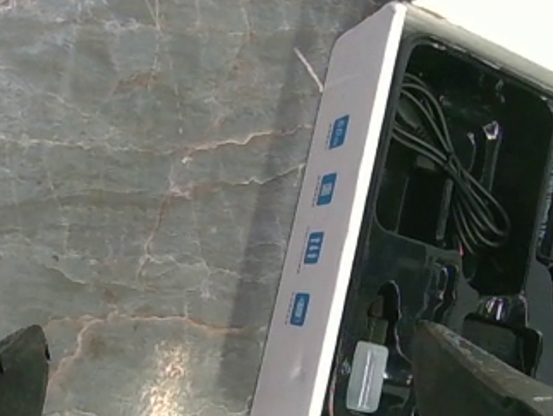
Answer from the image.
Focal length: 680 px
Operator: Which is further into the scene, the spot at pixel (356, 205) or the spot at pixel (342, 76)?
Robot: spot at pixel (342, 76)
Operator: So is the spot at pixel (47, 396) further from the camera than 480 millimeters, would you say?
Robot: Nope.
Operator: Looking at this photo, what's the depth of the box near (337, 234) in mm? A rough figure will do. Leave out the unit.
Robot: 305
Operator: Estimate depth: the spot at pixel (260, 293). In mm, please. A rough figure will do. Leave out the unit.
Robot: 344
Operator: Tell me which of the spot at pixel (66, 262) and the spot at pixel (315, 11) sits nearer to the lens.
Robot: spot at pixel (66, 262)
Operator: the depth at the spot at pixel (218, 305) in mm? A rough figure will do. Leave out the unit.
Robot: 333
Operator: Please determine how far apart the box near (337, 234) and the spot at pixel (218, 305) are. In mm, please. A rough figure will do. Leave out the unit.
Robot: 72
